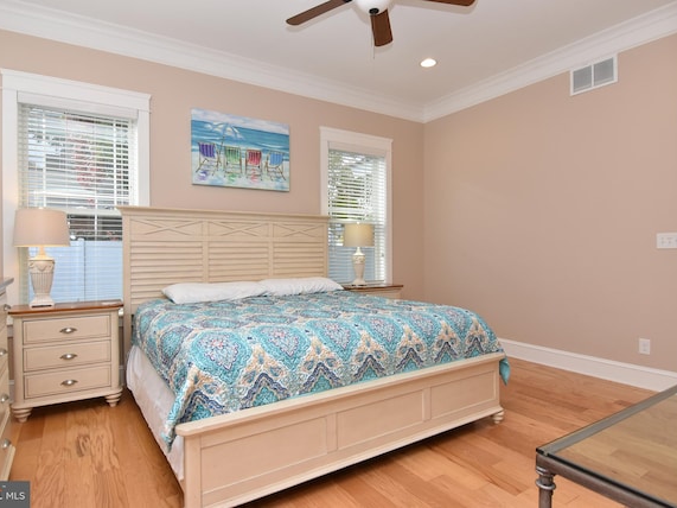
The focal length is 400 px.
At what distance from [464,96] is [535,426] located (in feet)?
11.5

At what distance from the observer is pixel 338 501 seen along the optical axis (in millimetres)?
1756

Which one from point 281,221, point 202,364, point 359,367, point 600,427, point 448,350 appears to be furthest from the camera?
point 281,221

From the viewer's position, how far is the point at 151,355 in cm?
222

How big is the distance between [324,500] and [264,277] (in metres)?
2.28

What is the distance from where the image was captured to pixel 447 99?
472cm

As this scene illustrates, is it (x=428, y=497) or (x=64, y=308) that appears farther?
(x=64, y=308)

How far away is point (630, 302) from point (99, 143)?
4498mm

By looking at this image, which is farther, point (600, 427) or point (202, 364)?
point (202, 364)

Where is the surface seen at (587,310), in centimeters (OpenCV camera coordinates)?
(218, 49, 354)

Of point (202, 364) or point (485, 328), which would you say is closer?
point (202, 364)

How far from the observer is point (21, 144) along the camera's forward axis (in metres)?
2.88

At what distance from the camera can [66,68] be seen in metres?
2.98

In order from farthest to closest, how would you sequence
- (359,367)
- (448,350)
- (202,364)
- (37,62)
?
(37,62)
(448,350)
(359,367)
(202,364)

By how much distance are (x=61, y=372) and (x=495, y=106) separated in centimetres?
454

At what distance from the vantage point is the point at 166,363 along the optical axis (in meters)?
1.88

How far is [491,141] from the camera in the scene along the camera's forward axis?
4.29 metres

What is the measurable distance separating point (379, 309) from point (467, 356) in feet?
1.94

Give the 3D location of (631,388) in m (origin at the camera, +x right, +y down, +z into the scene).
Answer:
(2.31, 1.06, 3.20)

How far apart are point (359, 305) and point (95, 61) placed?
2828 mm

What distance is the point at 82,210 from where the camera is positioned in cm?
309

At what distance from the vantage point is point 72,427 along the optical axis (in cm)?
245

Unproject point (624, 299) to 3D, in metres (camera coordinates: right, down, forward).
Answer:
(2.34, 0.37, 3.32)
